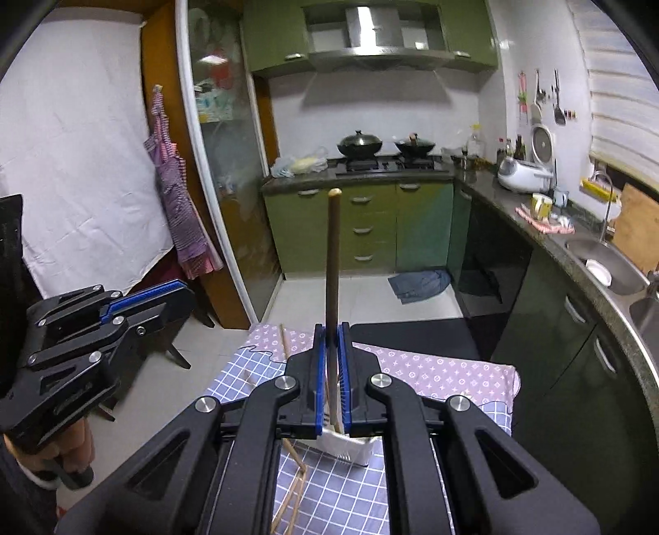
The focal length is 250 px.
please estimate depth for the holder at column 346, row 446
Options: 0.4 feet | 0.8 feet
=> 0.8 feet
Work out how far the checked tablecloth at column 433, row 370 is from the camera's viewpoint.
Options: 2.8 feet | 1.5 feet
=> 1.5 feet
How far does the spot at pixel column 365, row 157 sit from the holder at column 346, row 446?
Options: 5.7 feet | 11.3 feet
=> 5.7 feet
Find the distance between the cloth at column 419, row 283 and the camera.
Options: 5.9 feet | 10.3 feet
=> 5.9 feet
